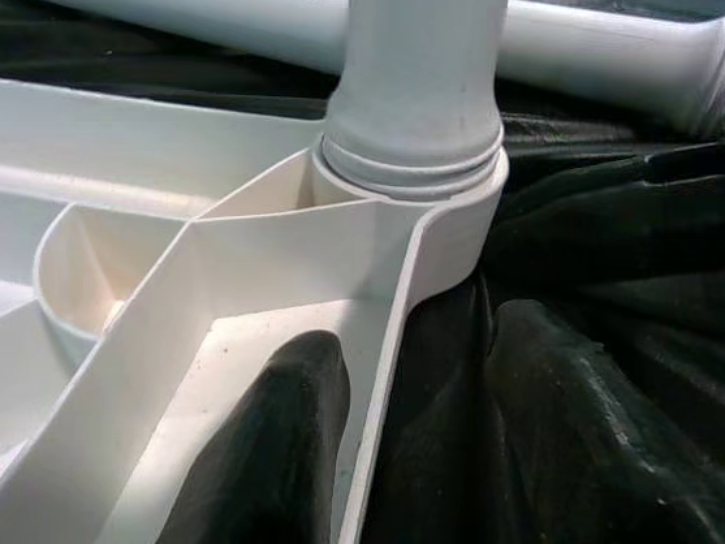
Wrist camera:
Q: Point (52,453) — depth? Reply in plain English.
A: Roughly 11.1 cm from the viewpoint.
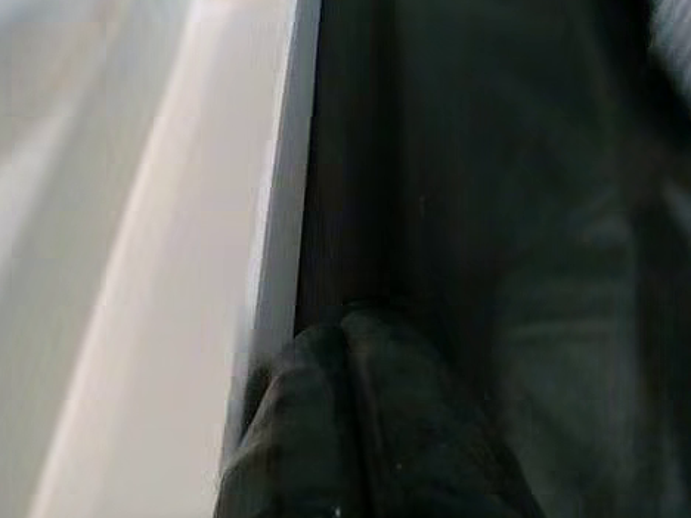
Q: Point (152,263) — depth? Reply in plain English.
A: Roughly 16.7 cm from the viewpoint.
